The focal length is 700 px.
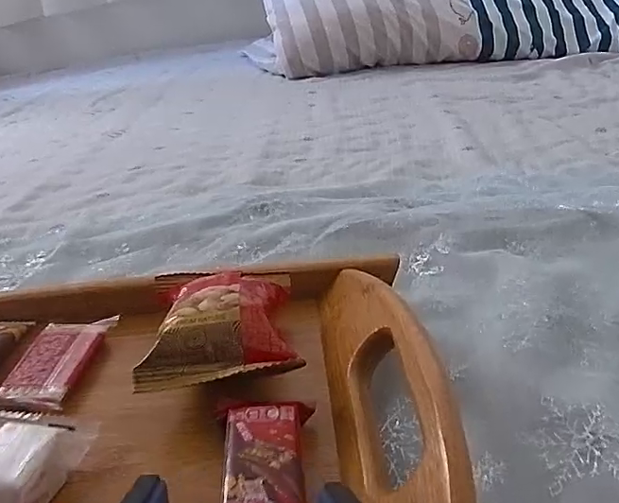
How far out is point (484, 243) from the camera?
387mm

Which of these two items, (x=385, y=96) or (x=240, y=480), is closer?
(x=240, y=480)

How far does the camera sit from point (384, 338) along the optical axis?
272 mm

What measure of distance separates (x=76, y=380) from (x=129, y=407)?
31 mm

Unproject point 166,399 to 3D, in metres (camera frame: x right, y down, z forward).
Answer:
(-0.057, 0.059, 0.273)

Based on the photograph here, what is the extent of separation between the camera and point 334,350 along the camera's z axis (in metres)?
0.293

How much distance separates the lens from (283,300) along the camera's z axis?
1.080 feet

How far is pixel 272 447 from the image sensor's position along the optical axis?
22.0 centimetres

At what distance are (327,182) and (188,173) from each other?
0.420ft

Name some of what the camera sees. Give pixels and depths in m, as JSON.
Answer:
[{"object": "peanut bag", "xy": [216, 332], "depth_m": 0.261}, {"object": "red-white bar", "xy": [49, 367], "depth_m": 0.291}, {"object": "wooden tray", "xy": [431, 440], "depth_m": 0.197}, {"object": "striped pillow", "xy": [500, 1], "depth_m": 1.079}, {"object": "white sweet", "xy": [14, 461], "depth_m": 0.213}, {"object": "dark red bar", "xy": [264, 487], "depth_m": 0.203}]

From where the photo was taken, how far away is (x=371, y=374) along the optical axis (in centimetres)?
27.2

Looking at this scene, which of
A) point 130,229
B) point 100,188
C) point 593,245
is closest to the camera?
point 593,245

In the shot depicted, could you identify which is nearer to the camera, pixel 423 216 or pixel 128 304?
pixel 128 304

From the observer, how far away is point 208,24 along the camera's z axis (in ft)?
5.025

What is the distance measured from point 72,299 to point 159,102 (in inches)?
26.60

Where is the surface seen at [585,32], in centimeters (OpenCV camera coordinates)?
(46.5, -37.3, 108.5)

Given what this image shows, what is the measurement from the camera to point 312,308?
0.333 m

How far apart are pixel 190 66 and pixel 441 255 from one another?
995 mm
